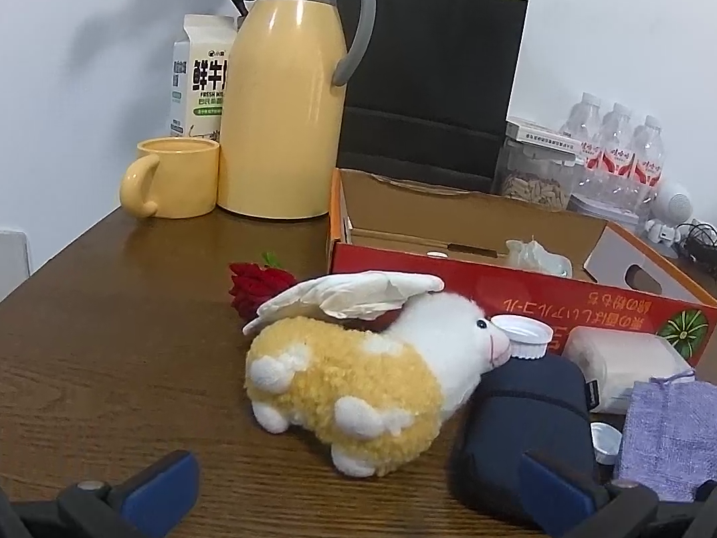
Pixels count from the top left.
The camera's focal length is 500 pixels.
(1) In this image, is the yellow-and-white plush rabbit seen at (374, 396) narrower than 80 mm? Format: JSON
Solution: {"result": false}
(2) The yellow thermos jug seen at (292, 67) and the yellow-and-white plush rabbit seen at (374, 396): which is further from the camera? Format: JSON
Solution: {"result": "yellow thermos jug"}
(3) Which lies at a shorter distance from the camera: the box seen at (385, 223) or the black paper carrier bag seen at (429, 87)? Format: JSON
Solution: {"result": "box"}
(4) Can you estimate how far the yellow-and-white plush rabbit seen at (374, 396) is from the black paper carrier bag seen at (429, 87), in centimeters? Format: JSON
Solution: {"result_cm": 53.2}
